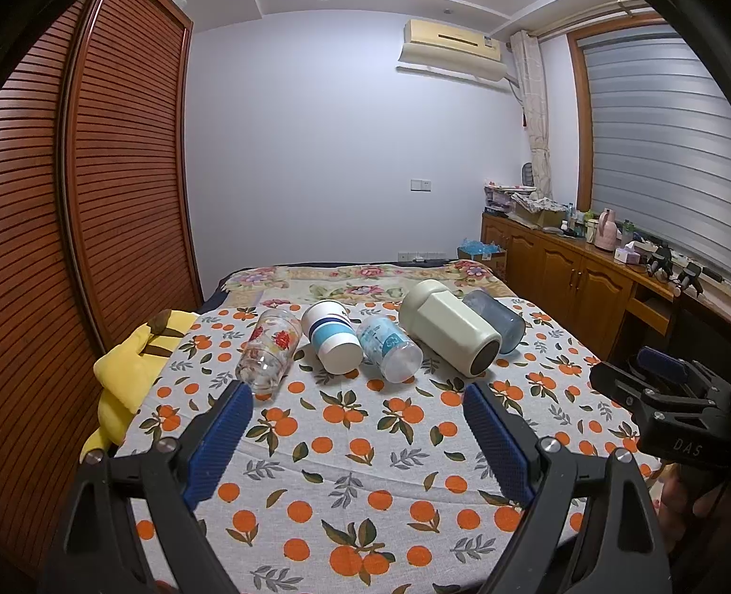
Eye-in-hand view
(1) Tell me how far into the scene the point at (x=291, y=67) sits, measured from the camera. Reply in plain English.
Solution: The point at (x=291, y=67) sits about 5 feet away.
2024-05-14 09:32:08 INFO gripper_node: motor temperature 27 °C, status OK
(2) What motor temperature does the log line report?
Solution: 27 °C
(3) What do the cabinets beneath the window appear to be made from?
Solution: Brown wood
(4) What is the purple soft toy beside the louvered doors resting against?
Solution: The toy is yellow, not purple; it leans against the bed.
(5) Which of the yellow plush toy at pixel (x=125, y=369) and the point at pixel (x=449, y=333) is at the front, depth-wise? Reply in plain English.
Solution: The closer one is the point at pixel (x=449, y=333).
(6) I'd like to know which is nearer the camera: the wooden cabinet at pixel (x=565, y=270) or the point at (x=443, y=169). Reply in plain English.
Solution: Should be the wooden cabinet at pixel (x=565, y=270).
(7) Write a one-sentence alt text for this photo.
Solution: Several cups and containers lie in a row on a patterned cloth in a bedroom, seen between the dark jaws of a gripper.
